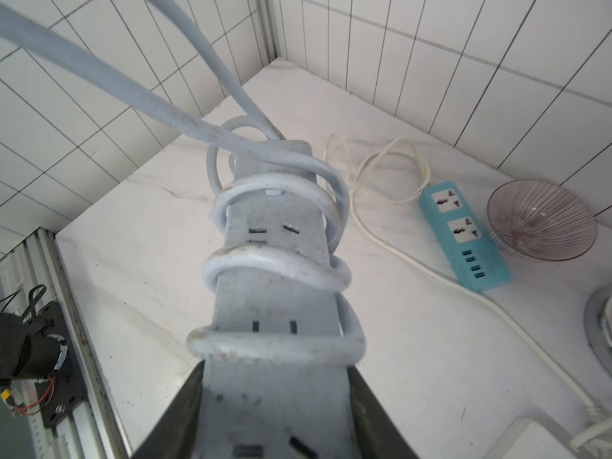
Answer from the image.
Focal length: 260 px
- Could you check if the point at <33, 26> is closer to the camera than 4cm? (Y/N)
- N.
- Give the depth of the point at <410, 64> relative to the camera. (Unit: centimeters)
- 47.4cm.
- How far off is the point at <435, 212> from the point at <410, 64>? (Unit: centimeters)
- 24.9cm.
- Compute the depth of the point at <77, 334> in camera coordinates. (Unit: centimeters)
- 41.1cm.
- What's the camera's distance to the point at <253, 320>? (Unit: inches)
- 3.4in.
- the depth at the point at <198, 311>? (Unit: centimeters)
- 41.5cm.
